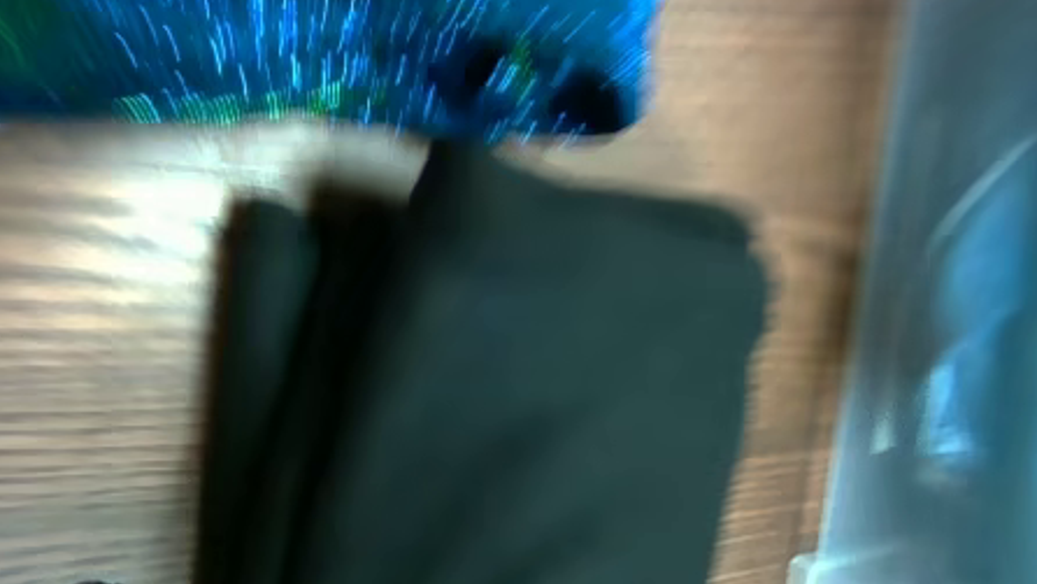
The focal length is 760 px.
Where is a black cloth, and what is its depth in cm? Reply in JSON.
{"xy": [454, 545], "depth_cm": 15.5}
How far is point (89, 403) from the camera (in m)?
0.164
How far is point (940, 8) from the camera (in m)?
0.226
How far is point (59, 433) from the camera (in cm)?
16.3
